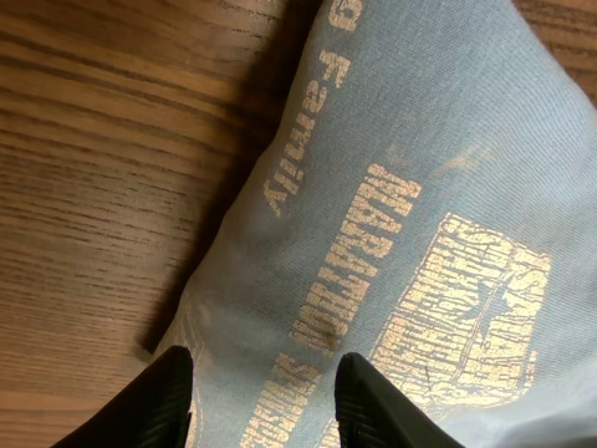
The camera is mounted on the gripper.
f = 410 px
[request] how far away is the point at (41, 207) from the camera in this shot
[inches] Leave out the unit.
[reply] 5.2
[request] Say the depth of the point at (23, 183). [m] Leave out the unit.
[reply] 0.125
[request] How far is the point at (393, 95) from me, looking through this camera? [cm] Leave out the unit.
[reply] 11.1
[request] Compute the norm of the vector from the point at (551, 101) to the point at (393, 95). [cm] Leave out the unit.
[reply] 5.5
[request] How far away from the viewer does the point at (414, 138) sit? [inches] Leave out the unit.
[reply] 4.6
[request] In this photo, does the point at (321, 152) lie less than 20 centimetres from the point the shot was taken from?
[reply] yes
